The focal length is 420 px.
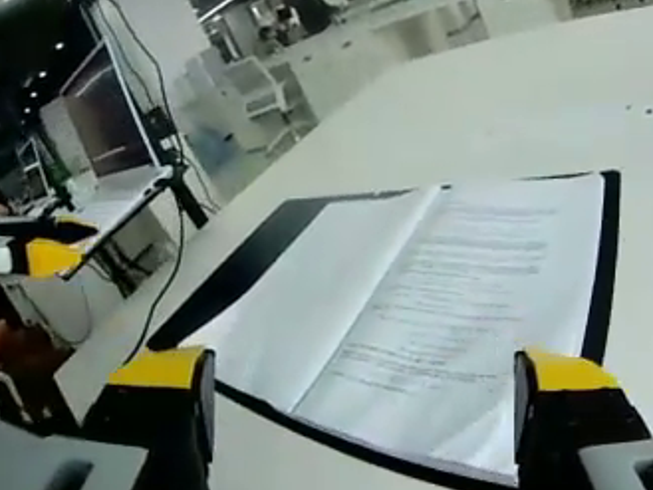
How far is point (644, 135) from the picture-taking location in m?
0.350

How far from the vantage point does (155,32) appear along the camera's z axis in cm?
389.1

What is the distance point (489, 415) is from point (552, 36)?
87.6cm

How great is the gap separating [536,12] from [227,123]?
2.847 meters

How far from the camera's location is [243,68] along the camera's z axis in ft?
10.682

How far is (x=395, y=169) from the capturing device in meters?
0.578

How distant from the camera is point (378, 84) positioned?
1062 millimetres

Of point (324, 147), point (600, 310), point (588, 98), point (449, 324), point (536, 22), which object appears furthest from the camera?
point (536, 22)

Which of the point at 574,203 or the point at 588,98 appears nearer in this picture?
the point at 574,203

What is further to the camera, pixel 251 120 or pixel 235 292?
pixel 251 120

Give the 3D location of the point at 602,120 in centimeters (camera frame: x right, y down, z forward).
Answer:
(33.8, -14.2, 41.7)

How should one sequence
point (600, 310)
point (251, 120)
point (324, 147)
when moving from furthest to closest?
point (251, 120), point (324, 147), point (600, 310)

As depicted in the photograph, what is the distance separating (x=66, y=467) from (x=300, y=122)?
3466 mm

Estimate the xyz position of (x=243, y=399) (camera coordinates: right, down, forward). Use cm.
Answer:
(-7.3, 13.8, 34.8)

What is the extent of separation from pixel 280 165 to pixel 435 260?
550 millimetres

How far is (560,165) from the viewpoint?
39.3 cm

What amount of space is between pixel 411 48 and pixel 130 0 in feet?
10.645

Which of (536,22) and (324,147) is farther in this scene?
(536,22)

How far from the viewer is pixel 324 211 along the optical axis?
22.68 inches

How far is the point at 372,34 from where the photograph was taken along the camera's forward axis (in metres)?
2.563

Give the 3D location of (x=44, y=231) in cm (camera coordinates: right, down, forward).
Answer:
(-28.4, -0.2, 35.4)

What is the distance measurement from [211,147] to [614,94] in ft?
13.124

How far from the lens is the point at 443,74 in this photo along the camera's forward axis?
2.846ft
